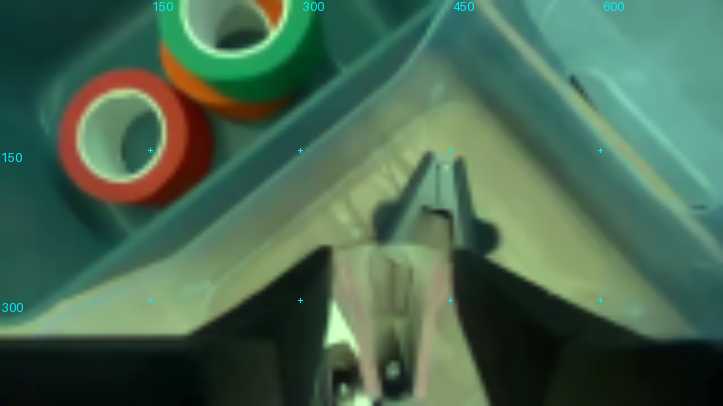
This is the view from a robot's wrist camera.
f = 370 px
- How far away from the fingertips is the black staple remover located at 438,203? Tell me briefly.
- Close to 5.6 centimetres.
